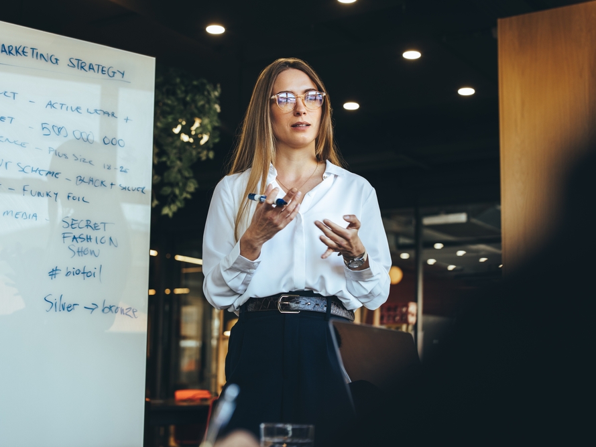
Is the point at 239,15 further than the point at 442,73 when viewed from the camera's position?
No

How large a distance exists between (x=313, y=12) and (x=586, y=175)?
3.50 m

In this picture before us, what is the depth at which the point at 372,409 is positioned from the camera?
0.70m

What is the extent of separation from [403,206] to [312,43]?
10.7ft

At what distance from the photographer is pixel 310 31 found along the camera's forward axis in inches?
184

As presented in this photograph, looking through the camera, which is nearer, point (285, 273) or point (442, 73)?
point (285, 273)

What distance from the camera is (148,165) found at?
2356 millimetres

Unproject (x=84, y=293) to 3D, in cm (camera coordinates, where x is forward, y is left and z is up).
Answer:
(219, 70, -23)

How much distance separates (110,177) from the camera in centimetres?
228

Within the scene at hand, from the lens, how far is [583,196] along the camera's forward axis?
0.60 m

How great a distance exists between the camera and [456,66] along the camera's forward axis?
15.8 ft

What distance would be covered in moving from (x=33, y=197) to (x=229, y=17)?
216 cm

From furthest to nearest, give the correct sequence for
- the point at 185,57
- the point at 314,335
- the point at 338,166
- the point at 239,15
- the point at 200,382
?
the point at 200,382 > the point at 185,57 > the point at 239,15 > the point at 338,166 > the point at 314,335

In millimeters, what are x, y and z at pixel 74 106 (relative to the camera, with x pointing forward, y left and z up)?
(2225, 746, 389)

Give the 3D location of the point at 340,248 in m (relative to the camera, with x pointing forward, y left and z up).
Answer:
(1.58, -0.10, -0.06)

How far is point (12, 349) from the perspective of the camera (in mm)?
2027

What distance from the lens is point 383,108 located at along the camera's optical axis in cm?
572

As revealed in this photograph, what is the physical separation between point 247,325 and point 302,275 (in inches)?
7.3

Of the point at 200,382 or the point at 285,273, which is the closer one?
the point at 285,273

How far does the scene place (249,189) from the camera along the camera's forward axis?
5.95 feet

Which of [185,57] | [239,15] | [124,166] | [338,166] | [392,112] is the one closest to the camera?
[338,166]

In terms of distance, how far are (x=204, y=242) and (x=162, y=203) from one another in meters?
5.08

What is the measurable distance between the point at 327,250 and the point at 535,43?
1.35 metres
